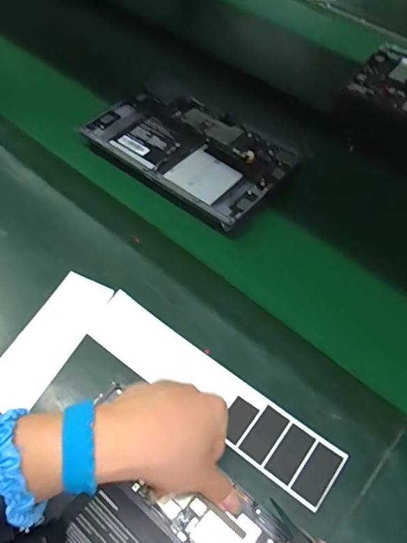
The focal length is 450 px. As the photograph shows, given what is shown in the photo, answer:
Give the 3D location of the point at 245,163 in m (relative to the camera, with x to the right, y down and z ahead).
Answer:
(0.054, -0.136, 0.586)

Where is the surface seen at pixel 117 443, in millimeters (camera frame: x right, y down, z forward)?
(-53, 106, 270)

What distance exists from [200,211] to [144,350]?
186mm

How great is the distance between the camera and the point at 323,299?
0.628 m

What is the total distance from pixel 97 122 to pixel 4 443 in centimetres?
46.9

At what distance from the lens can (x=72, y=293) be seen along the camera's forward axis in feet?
1.548

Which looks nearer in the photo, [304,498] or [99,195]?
[304,498]

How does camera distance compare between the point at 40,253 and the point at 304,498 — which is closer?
the point at 304,498

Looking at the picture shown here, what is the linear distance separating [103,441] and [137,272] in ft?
0.845

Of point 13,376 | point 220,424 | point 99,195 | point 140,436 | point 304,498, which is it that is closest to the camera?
point 140,436

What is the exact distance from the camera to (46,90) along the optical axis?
68.2 cm

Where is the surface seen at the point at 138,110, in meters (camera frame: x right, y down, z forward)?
(-0.092, -0.227, 0.648)

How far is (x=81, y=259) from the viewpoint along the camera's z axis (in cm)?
50.0

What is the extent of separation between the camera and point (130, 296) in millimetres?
477

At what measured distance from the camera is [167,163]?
1.900 ft

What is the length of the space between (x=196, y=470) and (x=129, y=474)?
53 mm

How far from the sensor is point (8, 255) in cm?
50.0

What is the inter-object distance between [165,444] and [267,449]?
142 millimetres

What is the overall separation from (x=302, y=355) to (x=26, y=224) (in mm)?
344

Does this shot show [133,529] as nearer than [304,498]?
Yes

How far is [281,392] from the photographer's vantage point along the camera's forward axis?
42.5 centimetres

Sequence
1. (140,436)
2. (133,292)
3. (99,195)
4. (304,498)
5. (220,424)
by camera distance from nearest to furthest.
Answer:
(140,436) < (220,424) < (304,498) < (133,292) < (99,195)

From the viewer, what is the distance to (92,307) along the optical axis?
0.461 meters
